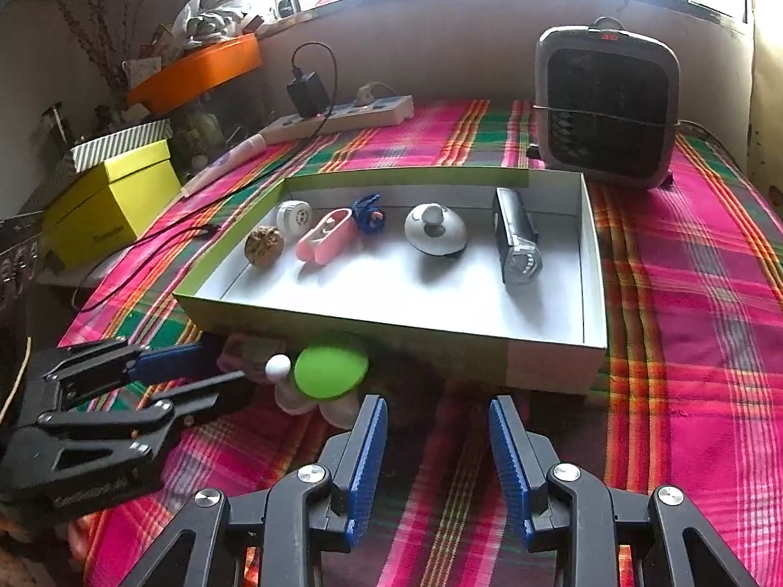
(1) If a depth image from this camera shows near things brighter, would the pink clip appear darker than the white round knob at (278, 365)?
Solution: Yes.
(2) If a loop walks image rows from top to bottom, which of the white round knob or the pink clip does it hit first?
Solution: The pink clip.
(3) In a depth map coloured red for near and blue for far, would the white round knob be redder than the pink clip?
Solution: Yes.
